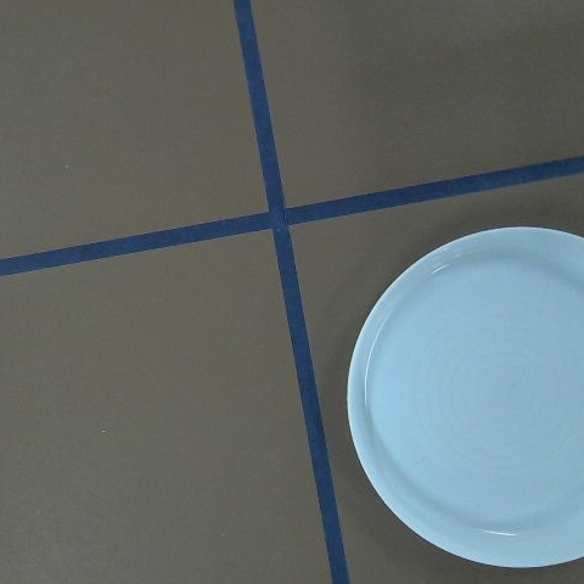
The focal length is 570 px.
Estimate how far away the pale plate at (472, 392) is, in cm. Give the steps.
Real size ≈ 18.4 cm
Opposite edges: (473, 235), (473, 559)
Apparent size = 559 - 235 = 324 px
Distance from the camera = focal length × real size / apparent size = 570 × 18.4 / 324 = 32.4 cm
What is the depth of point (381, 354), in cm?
33.4
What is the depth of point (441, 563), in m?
0.339
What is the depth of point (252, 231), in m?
0.344
